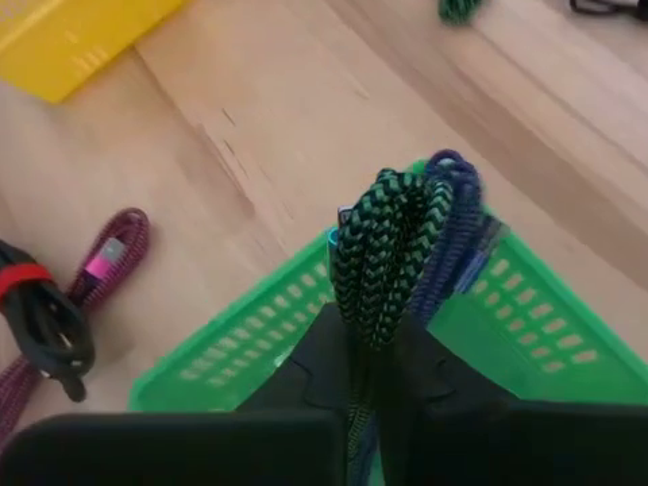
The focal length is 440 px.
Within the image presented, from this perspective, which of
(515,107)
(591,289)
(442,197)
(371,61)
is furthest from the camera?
(371,61)

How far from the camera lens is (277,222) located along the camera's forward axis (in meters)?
0.238

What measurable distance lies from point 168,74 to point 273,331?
0.196 meters

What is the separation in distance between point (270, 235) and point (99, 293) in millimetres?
97

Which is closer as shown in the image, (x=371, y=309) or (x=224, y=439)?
(x=224, y=439)

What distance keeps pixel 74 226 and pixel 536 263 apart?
249mm

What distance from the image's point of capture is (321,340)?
81mm

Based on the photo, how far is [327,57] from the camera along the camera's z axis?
10.36 inches

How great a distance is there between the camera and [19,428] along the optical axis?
0.230 m

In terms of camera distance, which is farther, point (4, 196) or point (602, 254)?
point (4, 196)

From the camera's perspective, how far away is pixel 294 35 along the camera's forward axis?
27.2 centimetres

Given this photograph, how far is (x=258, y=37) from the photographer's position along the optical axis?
0.909 ft

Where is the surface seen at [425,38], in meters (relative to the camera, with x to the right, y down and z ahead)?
(0.059, -0.118, 0.255)

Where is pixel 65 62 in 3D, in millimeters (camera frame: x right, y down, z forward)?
(-157, -110, 261)

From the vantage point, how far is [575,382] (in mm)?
169

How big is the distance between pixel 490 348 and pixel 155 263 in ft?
0.587

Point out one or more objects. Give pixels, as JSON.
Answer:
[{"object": "green braided cable", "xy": [381, 257]}]

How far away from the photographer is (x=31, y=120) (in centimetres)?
29.1
